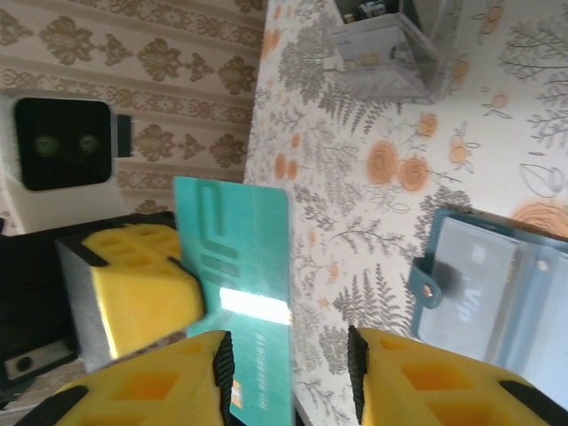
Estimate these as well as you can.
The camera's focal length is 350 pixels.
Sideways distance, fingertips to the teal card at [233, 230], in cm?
left by 1.7

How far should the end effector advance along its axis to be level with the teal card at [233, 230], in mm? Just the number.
23

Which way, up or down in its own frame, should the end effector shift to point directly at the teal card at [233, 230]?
up

